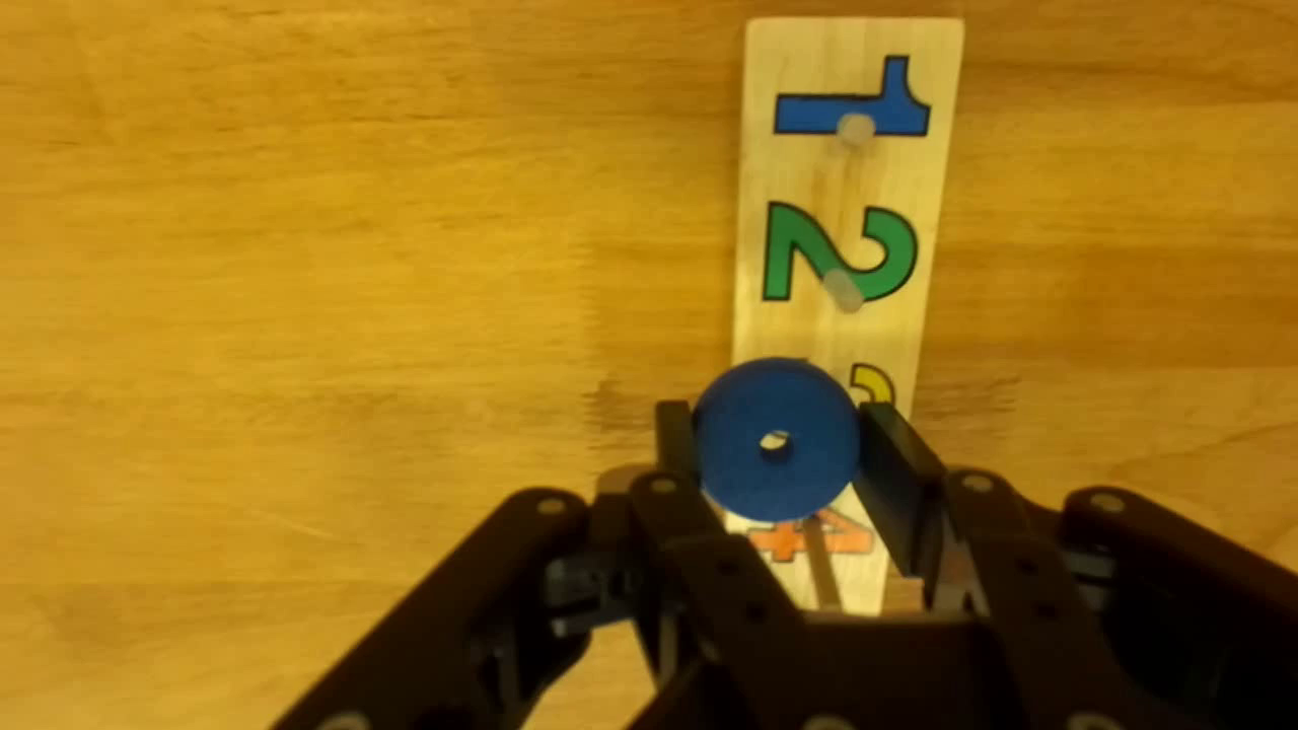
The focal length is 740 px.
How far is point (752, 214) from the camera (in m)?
0.214
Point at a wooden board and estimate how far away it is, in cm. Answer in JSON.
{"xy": [811, 330], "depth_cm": 22.6}
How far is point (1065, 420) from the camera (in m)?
0.234
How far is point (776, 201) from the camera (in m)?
0.212
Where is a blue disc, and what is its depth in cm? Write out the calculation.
Position in the image: (745, 437)
Endpoints: (778, 358), (778, 523)
Size in pixels = 523 - 358 = 165 px
Actual size: about 3.8 cm
Distance from the camera = focal length * actual size / size in pixels = 740 * 3.8 / 165 = 17.0 cm
